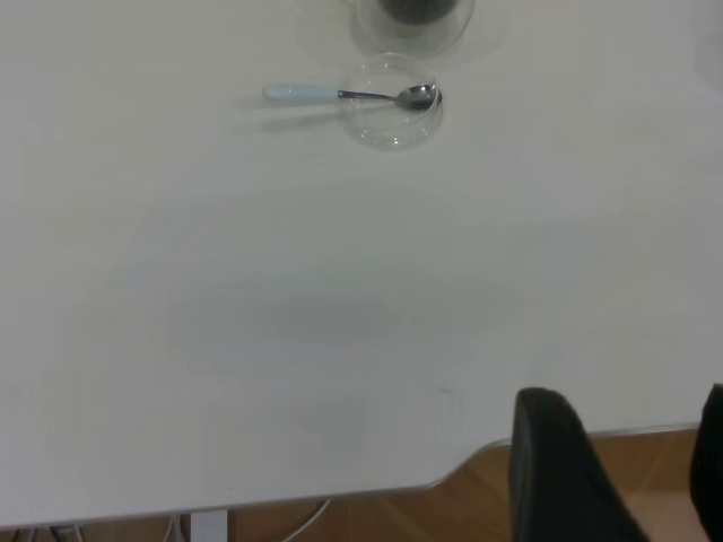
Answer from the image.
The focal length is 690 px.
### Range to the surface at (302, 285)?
I'd say 20.1 inches.

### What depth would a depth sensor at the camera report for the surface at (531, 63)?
Somewhere near 23.7 inches.

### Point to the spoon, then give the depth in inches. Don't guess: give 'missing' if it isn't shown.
(339, 95), 22.7 inches

